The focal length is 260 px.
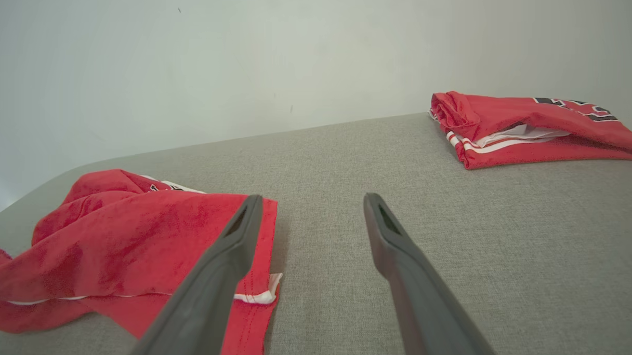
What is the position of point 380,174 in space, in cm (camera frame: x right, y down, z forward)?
(7.1, -0.4, 28.2)

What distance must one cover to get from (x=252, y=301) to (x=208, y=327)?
12.8cm

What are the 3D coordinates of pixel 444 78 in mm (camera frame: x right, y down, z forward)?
(278, -216, 554)

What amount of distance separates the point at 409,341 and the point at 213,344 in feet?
0.165

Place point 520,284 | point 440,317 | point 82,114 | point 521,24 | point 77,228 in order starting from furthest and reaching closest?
point 82,114
point 521,24
point 77,228
point 520,284
point 440,317

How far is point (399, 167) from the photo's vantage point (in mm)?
288

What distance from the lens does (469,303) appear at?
0.512 feet

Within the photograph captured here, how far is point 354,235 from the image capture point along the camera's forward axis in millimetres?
218

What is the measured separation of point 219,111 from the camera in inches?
25.65

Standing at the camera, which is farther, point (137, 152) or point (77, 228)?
point (137, 152)

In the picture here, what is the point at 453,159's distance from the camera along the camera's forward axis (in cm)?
28.4

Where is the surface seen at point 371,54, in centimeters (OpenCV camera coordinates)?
(11.7, -26.2, 54.9)

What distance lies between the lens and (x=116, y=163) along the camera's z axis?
1.643 ft

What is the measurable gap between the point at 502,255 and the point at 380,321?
0.104m

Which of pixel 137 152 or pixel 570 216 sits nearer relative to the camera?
pixel 570 216

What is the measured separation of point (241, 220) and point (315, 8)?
0.556m

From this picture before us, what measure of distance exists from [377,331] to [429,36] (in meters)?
0.565

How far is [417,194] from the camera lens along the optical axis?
24.4 cm

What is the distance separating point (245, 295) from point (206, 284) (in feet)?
0.399

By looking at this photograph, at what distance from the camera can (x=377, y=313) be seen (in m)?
0.163

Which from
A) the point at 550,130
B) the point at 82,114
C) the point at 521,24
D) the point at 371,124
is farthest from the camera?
the point at 82,114

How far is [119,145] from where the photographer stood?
73.8cm

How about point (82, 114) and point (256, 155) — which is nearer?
point (256, 155)
